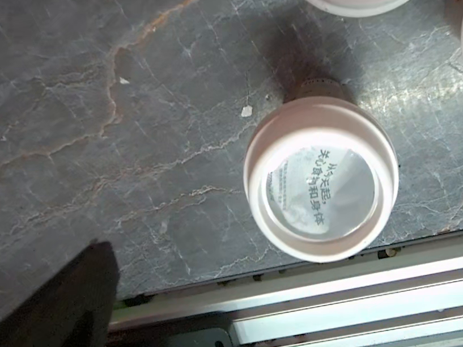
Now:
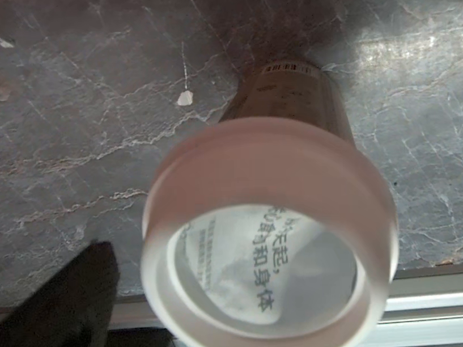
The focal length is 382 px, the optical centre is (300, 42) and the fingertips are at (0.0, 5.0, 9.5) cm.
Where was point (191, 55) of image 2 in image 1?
[251, 80]
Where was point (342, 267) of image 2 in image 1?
[365, 193]
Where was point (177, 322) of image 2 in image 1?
[270, 230]
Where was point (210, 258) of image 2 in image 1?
[285, 188]
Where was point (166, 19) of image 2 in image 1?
[234, 56]
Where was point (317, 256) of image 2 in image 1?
[348, 192]
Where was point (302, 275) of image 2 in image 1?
[340, 205]
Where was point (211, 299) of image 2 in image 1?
[286, 217]
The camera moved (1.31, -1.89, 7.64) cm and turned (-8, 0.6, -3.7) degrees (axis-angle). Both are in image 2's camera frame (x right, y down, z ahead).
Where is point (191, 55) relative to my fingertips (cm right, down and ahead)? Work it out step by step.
Same point in image 1: (251, 80)
Lens distortion: small
Without the rotation = (251, 80) rotated by (8, -0.6, 3.7) degrees = (246, 23)
Parallax in x = 246 − 191 = 55 px
Pixels from centre = 246 − 300 = -54 px
Depth = (focal length × move right − pixels from centre × move ahead) / parallax = (382 × 1.31 − (-54) × 7.64) / 55 = (500.42 − (-412.56)) / 55 = 912.98 / 55 = 16.6 cm
Right of the camera = (x − centre x) × depth / focal length = (191 − 300) × 16.6 / 382 = -4.7 cm
Down from the camera = (y − centre y) × depth / focal length = (55 − 42) × 16.6 / 382 = 0.6 cm
From the fingertips = (right, down, depth) − fingertips = (-4.7, 0.6, 16.6) − (0.0, 5.0, 9.5) = (-4.7, -4.4, 7.1) cm
Between the fingers? no
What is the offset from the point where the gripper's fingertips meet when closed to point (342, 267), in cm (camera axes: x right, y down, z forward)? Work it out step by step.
Same point in image 1: (365, 193)
Lens distortion: small
Without the rotation = (365, 193) rotated by (8, -0.6, 3.7) degrees = (350, 138)
Parallax in y = 138 − 267 = -129 px
Pixels from centre = 138 − 42 = 96 px
Depth = (focal length × move down − pixels from centre × move ahead) / parallax = (382 × (-1.89) − 96 × 7.64) / (-129) = (-721.98 − 733.44) / (-129) = -1455.42 / (-129) = 11.3 cm
Right of the camera ≈ 1.2 cm
Down from the camera ≈ 6.3 cm
From the fingertips = (right, down, depth) − fingertips = (1.2, 6.3, 11.3) − (0.0, 5.0, 9.5) = (1.2, 1.3, 1.8) cm
Between the fingers? no
